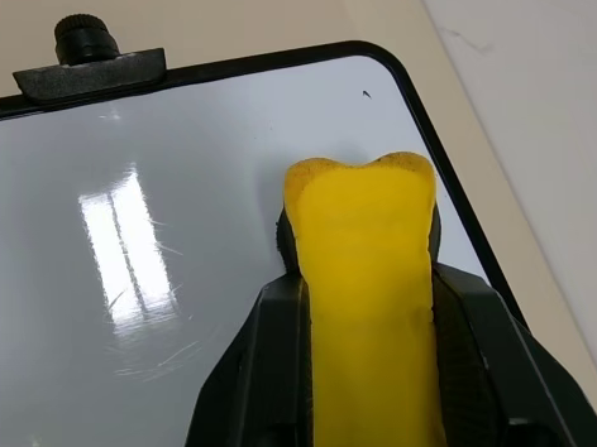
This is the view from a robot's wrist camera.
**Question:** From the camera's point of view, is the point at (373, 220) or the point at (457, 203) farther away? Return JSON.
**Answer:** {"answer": "point at (457, 203)"}

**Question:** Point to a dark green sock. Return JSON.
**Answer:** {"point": null}

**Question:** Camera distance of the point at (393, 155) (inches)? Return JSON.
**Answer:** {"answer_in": 4.1}

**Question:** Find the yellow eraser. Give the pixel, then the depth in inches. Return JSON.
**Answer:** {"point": [368, 341], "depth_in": 3.4}

